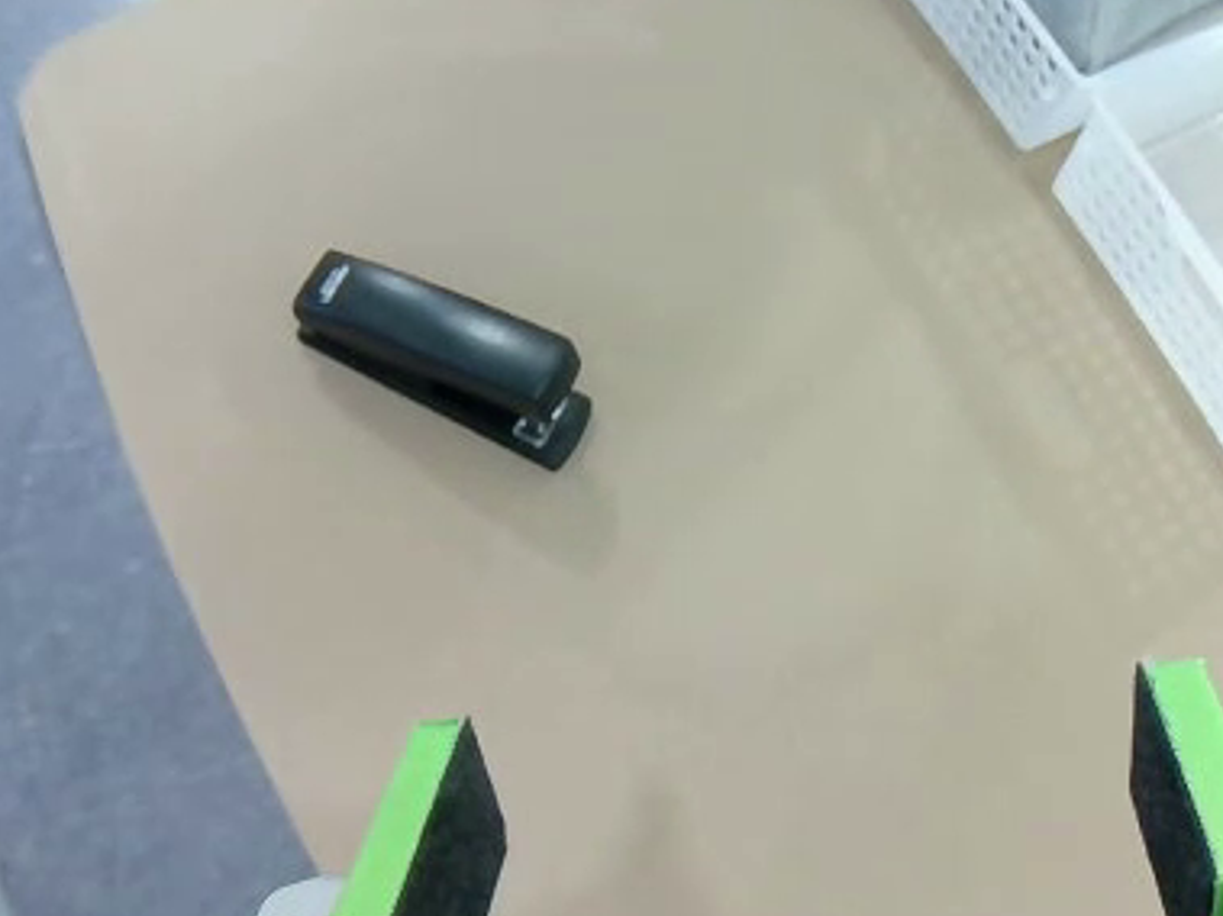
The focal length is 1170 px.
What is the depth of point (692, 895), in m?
0.406
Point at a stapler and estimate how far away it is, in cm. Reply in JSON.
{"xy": [443, 356], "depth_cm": 40.6}
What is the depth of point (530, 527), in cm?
44.6
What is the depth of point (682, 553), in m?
0.453
